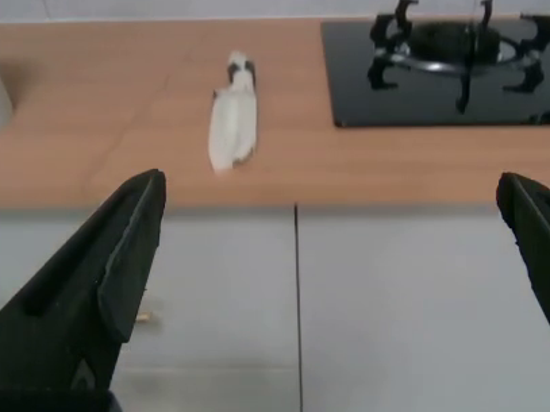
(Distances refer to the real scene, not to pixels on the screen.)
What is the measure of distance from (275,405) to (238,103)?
37.3 centimetres

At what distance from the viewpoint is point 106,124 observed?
436 millimetres

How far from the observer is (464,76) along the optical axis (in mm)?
499

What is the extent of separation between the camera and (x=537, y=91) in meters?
0.461

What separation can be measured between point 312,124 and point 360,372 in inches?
11.39

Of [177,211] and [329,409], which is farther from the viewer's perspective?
[329,409]

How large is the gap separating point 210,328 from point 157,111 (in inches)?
9.06

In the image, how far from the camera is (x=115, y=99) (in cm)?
48.9

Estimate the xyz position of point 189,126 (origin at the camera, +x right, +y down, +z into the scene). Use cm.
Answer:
(-8.0, -7.6, 42.6)

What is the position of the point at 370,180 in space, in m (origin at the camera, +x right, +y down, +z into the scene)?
(0.076, -0.020, 0.342)

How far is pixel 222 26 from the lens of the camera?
2.442 feet

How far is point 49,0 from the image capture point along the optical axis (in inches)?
32.94

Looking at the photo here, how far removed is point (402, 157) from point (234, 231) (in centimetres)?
15.4

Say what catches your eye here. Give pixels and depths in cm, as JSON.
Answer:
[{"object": "knife", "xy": [233, 118], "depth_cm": 41.2}]

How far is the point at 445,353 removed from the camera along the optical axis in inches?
18.88

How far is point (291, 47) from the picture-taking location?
628 mm

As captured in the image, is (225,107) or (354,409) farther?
(354,409)

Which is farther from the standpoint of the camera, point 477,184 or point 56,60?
point 56,60
